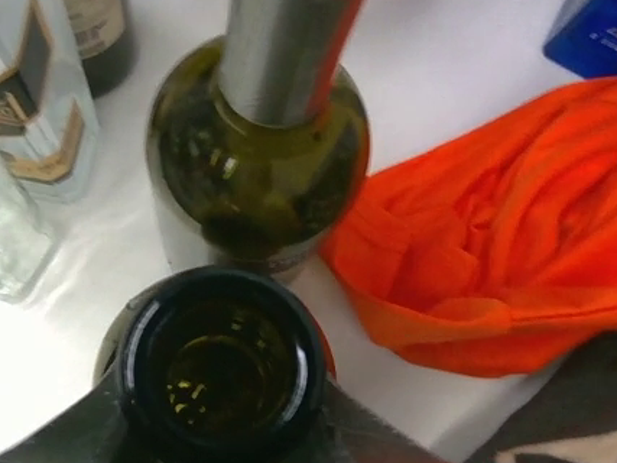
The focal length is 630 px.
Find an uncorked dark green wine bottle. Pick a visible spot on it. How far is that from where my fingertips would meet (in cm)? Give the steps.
Where the fingertips would meet: pixel (221, 352), depth ≈ 15.0 cm
Uncorked dark green wine bottle: pixel (259, 119), depth ≈ 15.7 cm
Forward = object depth - fingertip depth = 15.7 - 15.0 = 0.7 cm
Right of the fingertips ≈ 0.9 cm
Down from the fingertips ≈ -5.7 cm
Straight-line distance = √(forward² + right² + down²) = √(0.7² + 0.9² + (-5.7)²) = 5.8 cm
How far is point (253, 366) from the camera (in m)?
0.115
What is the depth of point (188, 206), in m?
0.191
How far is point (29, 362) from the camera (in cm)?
36.4
